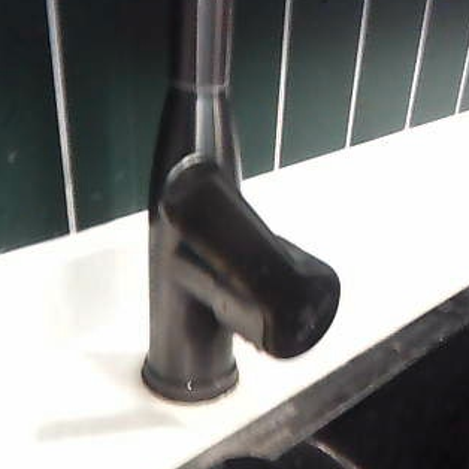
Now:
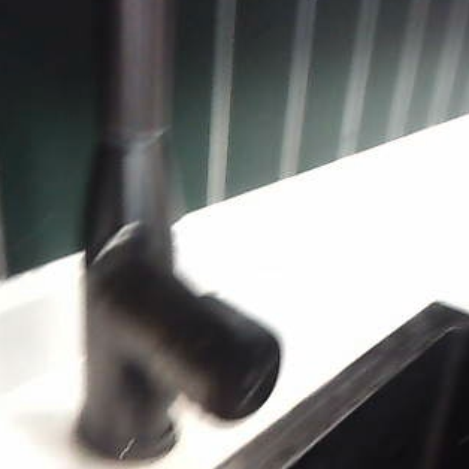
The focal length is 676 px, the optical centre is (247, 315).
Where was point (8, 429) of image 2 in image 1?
[80, 368]
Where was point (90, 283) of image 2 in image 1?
[157, 221]
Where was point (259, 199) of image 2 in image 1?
[317, 167]
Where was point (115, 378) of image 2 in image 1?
[180, 316]
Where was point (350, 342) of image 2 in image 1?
[404, 304]
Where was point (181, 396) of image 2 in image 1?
[240, 333]
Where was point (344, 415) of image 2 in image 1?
[397, 367]
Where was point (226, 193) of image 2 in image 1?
[286, 160]
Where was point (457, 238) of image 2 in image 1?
out of view
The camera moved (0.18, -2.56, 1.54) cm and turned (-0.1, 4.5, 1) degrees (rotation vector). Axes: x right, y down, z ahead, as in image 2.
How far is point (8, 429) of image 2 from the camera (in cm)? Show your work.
Same point in image 1: (80, 368)
Lens distortion: small
Corrected for the turn = (80, 368) rotated by (0.1, -4.5, -1) degrees = (23, 371)
Shift in y = 371 - 429 = -58 px
Pixels from centre = 371 - 315 = 56 px
Depth = (focal length * move down - pixels from centre * move ahead) / shift = (676 * (-2.56) - 56 * 1.54) / (-58) = (-1730.56 - 86.24) / (-58) = -1816.8 / (-58) = 31.3 cm
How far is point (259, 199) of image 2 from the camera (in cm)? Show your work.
Same point in image 1: (317, 167)
Lens distortion: small
Corrected for the turn = (317, 167) rotated by (0.1, -4.5, -1) degrees = (261, 166)
Shift in y = 166 - 199 = -33 px
Pixels from centre = 166 - 315 = -149 px
Depth = (focal length * move down - pixels from centre * move ahead) / shift = (676 * (-2.56) - (-149) * 1.54) / (-33) = (-1730.56 - (-229.46)) / (-33) = -1501.1 / (-33) = 45.5 cm
